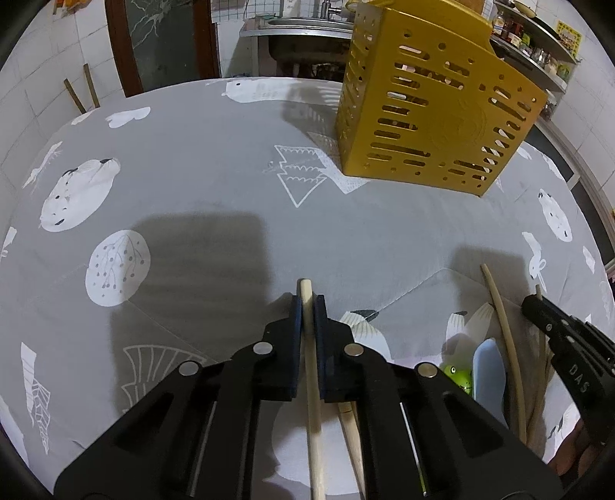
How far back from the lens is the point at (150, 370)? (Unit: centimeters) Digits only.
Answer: 10
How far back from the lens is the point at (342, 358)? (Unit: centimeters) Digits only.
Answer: 7
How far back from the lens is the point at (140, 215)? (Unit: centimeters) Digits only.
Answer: 14
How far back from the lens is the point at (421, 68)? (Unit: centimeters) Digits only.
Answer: 10
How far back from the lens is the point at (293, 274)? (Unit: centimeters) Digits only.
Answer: 13
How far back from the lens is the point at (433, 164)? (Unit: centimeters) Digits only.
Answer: 16
